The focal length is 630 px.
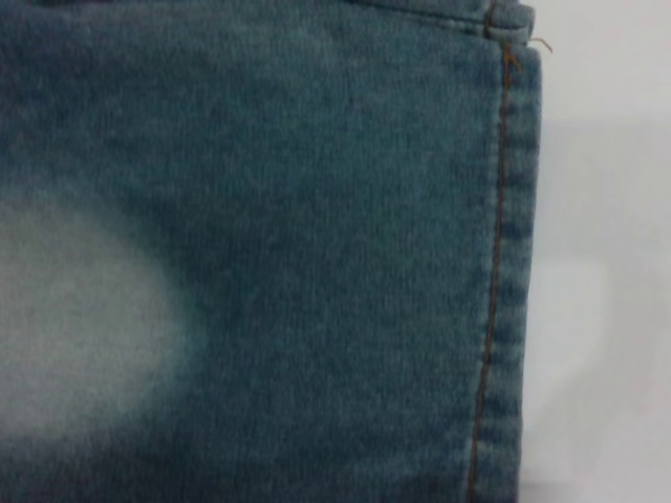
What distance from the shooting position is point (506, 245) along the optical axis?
0.236m

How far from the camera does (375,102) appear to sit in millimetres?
247

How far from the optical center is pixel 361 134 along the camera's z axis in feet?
0.810

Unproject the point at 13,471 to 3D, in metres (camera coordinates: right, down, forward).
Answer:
(-0.115, 0.076, 0.224)

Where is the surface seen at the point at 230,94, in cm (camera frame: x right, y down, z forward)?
(-4.4, -6.1, 24.6)

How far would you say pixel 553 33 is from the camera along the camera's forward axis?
257 millimetres

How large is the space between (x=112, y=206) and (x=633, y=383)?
0.661 feet

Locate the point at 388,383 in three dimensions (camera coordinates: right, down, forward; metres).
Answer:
(0.016, 0.046, 0.227)

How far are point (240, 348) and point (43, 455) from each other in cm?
7.7

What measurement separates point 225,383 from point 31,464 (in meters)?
0.072

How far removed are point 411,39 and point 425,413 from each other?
0.452 ft

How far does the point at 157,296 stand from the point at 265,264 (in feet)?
0.136

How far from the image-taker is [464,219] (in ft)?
0.784

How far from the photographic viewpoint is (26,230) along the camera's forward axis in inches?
9.59

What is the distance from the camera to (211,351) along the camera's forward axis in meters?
0.231

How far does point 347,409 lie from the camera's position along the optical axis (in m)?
0.225

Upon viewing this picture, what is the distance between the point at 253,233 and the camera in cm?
24.0

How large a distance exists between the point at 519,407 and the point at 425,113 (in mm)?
114
